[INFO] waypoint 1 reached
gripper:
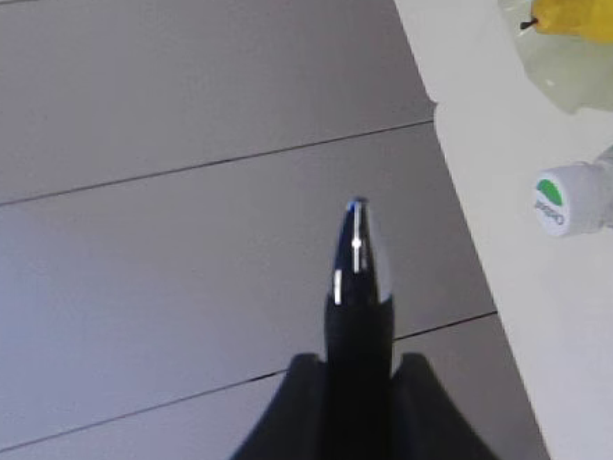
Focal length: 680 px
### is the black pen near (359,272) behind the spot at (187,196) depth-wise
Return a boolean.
False

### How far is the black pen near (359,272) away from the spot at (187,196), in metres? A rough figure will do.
1.3 m

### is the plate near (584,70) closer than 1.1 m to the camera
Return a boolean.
True

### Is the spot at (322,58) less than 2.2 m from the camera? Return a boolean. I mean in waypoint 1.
True

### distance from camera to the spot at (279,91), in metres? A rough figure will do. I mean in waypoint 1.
1.4 m

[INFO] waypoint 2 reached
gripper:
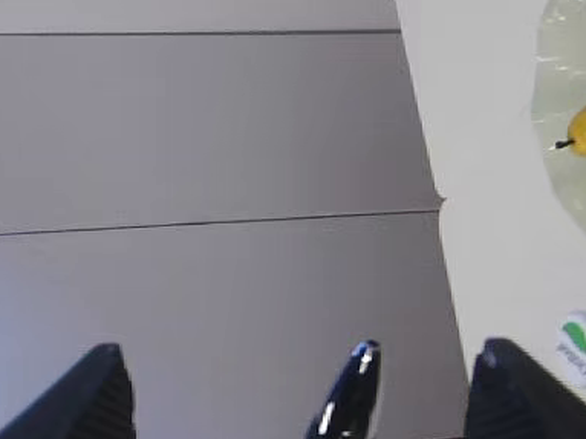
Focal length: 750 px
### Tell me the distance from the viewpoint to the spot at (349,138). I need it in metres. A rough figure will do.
1.5 m

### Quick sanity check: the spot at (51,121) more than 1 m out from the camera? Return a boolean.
True

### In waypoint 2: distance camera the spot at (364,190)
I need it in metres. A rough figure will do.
1.5 m

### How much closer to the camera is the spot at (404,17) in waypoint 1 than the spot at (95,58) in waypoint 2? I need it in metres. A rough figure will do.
0.6 m

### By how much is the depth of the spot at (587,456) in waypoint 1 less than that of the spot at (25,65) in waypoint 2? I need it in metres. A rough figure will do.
0.8 m

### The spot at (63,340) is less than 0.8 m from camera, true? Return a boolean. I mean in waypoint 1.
False

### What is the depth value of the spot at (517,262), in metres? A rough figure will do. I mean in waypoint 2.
0.7 m

